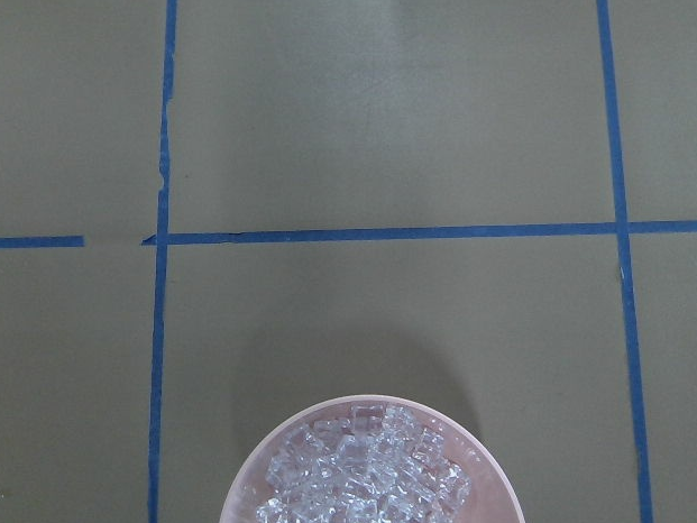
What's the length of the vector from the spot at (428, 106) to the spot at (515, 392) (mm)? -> The distance is about 263 millimetres.
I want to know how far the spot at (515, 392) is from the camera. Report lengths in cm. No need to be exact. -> Its depth is about 44 centimetres.
